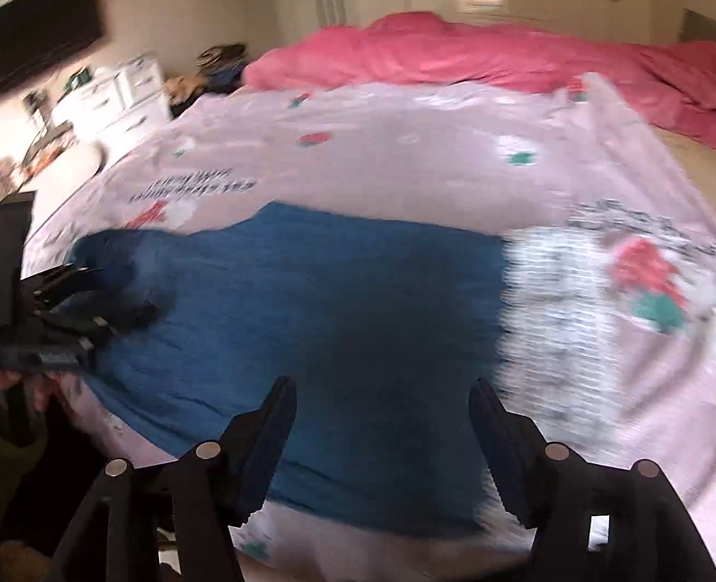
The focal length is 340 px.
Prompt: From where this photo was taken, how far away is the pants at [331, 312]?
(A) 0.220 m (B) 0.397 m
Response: A

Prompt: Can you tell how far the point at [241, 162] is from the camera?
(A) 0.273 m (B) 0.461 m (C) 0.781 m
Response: B

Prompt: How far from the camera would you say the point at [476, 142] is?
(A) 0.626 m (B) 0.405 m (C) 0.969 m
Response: B

